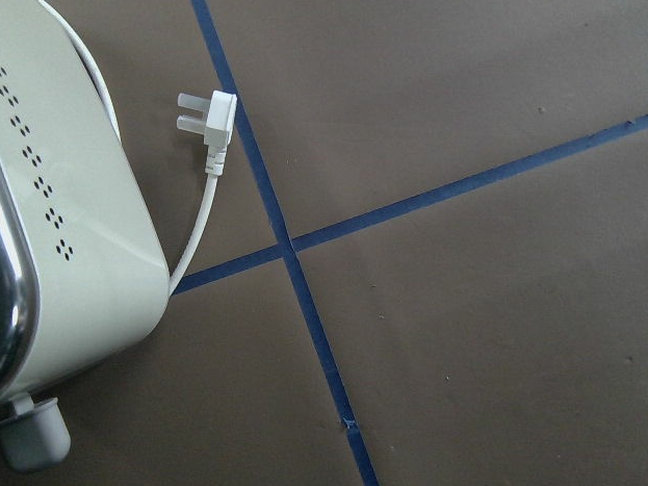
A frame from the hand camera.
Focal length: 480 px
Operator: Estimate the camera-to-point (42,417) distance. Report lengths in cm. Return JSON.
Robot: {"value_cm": 20}
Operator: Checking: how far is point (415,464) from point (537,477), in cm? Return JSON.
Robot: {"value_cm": 9}
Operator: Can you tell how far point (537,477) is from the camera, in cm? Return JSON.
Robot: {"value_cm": 34}
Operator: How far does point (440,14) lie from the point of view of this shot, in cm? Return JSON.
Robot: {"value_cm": 35}
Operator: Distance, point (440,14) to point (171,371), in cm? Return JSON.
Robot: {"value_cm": 32}
